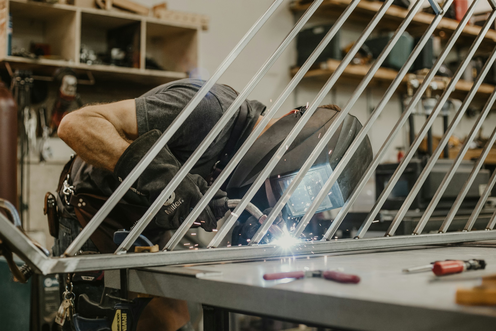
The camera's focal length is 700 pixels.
Estimate how far from the lens the tool belt is. I need it in m. Digits only.
Answer: 1.91
Distance of point (313, 126) from camera < 1 m? Write 1 for yes and 0 for no.
Answer: 0
Estimate depth: the leather tool pouch seen at (51, 214). I need it in m. Digits only.
Answer: 2.09
Which one is more in the foreground, the gray t-shirt or the welding glove seen at (161, 180)?
Answer: welding glove
depth from camera for point (491, 235)
I need it in m. Digits only.
Answer: 1.59
